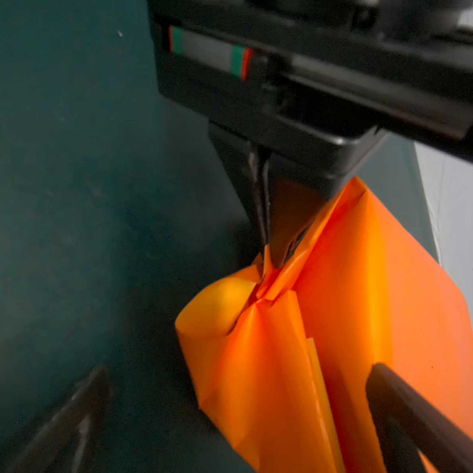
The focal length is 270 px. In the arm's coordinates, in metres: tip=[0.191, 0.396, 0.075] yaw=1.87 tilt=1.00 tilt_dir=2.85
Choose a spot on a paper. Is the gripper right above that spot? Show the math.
Paper: at (360, 326)
Going straight down, the gripper lands at: (154, 364)
Gap right in the image ≈ 0.049 m
Gap up in the image ≈ 0.018 m
Image right, in the arm's axes = (cos(yaw), sin(yaw)) = (cos(1.87), sin(1.87)) = (-0.295, 0.956)
Image up, in the arm's axes = (-sin(yaw), cos(yaw)) = (-0.956, -0.295)
Move = gap right · image right + gap up · image up = 0.049 · (-0.295, 0.956) + 0.018 · (-0.956, -0.295) = (-0.032, 0.042) m
Target = tip + move = (0.191, 0.396) + (-0.032, 0.042) = (0.159, 0.438) m
Length of the move = √((-0.032)² + 0.042²) = 0.053 m
Lined up (within 0.02 m)? 0.053 ≥ 0.02, so no
